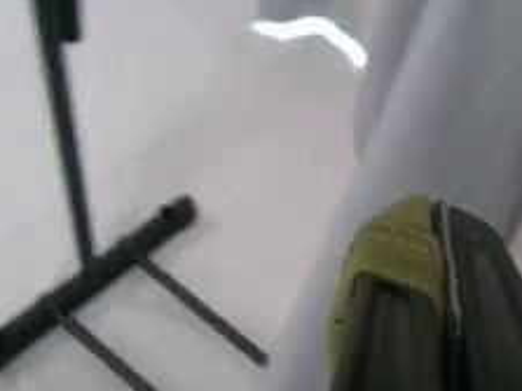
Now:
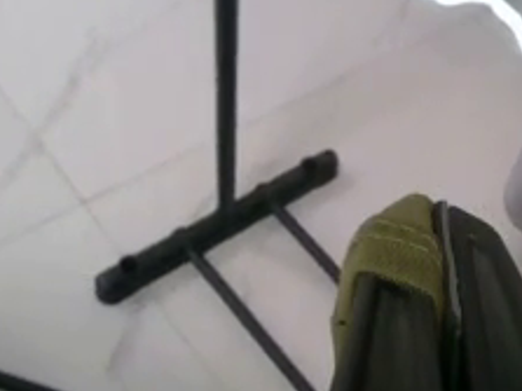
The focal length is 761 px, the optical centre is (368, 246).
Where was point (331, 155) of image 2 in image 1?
[187, 200]
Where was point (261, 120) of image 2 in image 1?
[114, 174]
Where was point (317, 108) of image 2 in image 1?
[166, 155]
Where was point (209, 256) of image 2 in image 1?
[78, 316]
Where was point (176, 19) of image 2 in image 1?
[12, 84]
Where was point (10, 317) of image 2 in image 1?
out of view
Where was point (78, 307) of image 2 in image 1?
out of view
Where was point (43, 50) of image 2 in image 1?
out of view
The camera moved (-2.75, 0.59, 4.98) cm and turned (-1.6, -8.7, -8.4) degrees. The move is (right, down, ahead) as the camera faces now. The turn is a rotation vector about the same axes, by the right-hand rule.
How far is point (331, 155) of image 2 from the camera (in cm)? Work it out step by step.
In image 1: (187, 200)
Lens distortion: small
Without the rotation = (187, 200) rotated by (1.6, 8.7, 8.4) degrees = (315, 163)
Disparity in x = 315 − 331 = -16 px
Pixels from centre = 315 − 368 = -53 px
Depth = (focal length × move right − pixels from centre × move ahead) ÷ disparity = (761 × (-2.75) − (-53) × 4.98) ÷ (-16) = (-2092.75 − (-263.94)) ÷ (-16) = -1828.81 ÷ (-16) = 114.3 cm
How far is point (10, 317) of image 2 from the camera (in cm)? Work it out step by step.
In image 1: out of view, so can't triangulate
Depth by eye ≈ 97.9 cm
